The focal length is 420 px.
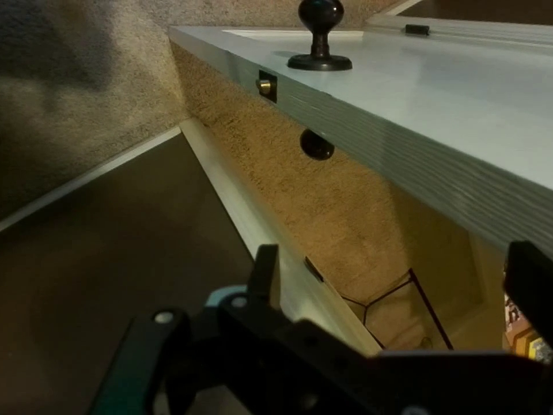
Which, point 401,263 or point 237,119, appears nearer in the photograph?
point 237,119

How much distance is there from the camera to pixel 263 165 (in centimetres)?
152.4

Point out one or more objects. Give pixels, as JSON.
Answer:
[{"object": "door", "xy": [548, 116]}]

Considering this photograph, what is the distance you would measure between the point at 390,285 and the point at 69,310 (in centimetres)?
157.2

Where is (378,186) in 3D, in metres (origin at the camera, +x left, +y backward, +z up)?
(-0.428, -1.747, 0.088)

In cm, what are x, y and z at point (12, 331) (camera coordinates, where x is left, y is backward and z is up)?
(45.5, -77.7, -21.5)

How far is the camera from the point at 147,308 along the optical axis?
0.653 m

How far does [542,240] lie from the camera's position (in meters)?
0.162

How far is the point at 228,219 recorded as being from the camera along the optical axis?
2.514 ft

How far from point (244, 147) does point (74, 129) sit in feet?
1.669

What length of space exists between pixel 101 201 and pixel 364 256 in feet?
3.825

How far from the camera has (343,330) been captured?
1.542 ft

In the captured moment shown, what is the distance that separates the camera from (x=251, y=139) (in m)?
1.465

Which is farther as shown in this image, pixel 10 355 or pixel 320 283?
pixel 10 355

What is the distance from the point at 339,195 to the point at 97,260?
104.8 cm

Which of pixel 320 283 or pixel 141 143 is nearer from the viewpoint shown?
pixel 320 283

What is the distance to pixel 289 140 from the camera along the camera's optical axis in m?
1.518

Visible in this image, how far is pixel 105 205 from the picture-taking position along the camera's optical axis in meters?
1.070
